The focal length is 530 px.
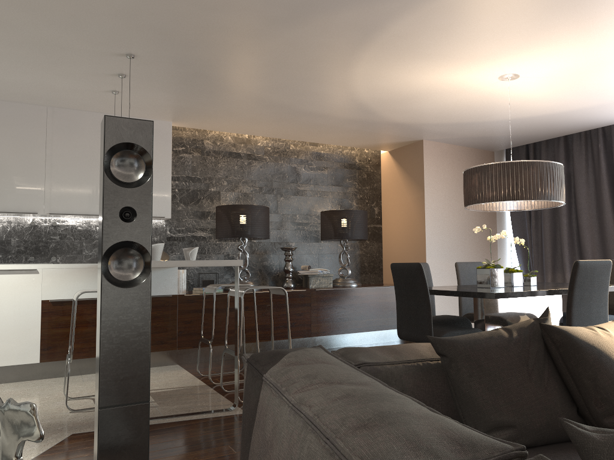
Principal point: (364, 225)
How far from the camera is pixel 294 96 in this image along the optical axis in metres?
4.83

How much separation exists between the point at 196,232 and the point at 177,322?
1217 mm

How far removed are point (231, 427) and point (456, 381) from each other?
2035 millimetres

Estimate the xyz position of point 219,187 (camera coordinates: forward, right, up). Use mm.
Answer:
(6181, -1702, 434)

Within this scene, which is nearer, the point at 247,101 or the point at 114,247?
the point at 114,247

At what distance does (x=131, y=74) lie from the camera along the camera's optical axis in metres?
4.22

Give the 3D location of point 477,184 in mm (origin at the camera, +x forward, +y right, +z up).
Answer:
(4129, 882, 313)

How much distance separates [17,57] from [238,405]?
118 inches

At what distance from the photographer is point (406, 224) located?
270 inches

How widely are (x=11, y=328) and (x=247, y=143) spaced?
312 centimetres

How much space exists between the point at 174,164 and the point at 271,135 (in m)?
1.16

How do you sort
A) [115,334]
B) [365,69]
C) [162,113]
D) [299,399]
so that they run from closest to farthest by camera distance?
[115,334]
[299,399]
[365,69]
[162,113]

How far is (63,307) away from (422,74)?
3719mm

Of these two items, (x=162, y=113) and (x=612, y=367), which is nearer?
(x=612, y=367)

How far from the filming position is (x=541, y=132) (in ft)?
20.8

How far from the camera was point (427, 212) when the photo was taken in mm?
6546

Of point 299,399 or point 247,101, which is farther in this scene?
point 247,101

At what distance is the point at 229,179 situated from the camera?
246 inches

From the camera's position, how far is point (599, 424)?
154cm

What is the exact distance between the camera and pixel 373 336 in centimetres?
636

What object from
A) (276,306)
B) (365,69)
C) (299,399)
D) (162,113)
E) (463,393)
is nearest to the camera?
(299,399)

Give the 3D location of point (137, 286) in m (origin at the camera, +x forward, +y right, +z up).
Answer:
(1.07, -0.46, -0.12)

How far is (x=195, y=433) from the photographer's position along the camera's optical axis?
3.03 meters
